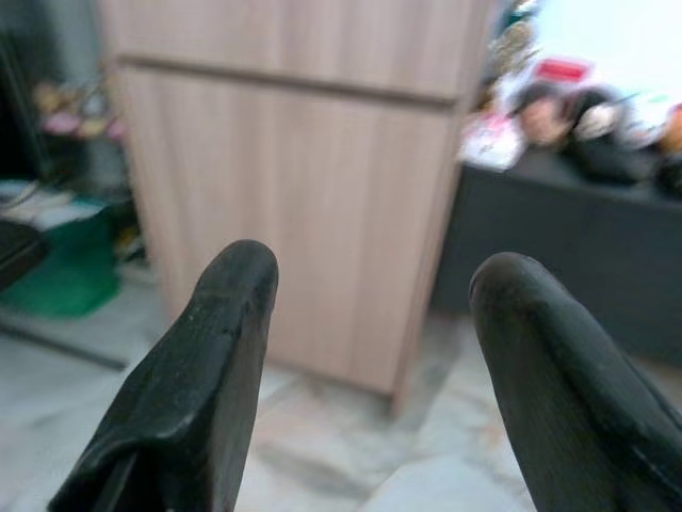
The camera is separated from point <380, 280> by 78.2 cm.
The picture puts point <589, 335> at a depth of 6.8 cm.
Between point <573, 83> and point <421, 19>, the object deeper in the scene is point <573, 83>.
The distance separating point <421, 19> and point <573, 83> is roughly 50.7 cm.
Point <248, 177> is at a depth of 73.6 cm.
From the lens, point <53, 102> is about 114.2 cm away.
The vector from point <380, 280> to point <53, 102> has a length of 102.5 cm.
